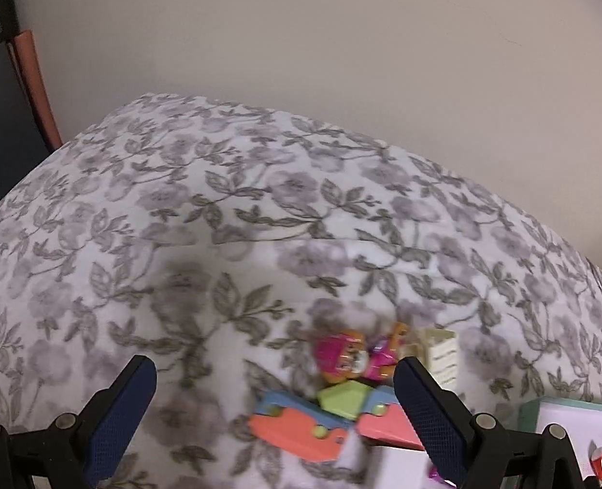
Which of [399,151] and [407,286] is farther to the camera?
[399,151]

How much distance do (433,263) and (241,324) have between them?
0.215 m

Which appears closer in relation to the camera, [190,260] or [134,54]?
[190,260]

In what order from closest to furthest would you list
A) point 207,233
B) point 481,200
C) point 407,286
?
point 407,286 → point 207,233 → point 481,200

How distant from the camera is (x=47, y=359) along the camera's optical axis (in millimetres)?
200

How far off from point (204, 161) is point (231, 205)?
0.365ft

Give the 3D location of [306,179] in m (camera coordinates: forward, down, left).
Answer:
(0.388, -0.086, -0.008)

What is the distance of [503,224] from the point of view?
0.373 metres

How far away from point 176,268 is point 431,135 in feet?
1.414

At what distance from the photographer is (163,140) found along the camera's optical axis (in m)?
0.449

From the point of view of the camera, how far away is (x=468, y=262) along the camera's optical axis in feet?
1.055

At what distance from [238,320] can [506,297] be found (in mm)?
304

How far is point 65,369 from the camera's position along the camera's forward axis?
19.8 cm

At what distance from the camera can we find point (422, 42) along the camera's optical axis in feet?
1.141

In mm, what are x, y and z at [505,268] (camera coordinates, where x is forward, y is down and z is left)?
(318, 23, -267)

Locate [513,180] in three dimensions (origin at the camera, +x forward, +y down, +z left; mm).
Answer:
(403, -118, -364)

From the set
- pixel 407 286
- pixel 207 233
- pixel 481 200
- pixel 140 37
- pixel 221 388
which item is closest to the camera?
pixel 221 388

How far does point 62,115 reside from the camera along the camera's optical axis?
2.998 ft

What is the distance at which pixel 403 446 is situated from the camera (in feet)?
0.583

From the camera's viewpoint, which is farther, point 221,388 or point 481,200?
point 481,200

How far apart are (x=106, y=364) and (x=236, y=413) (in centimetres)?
13.0

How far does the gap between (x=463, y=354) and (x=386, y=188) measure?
236 millimetres

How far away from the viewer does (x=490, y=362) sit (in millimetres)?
240
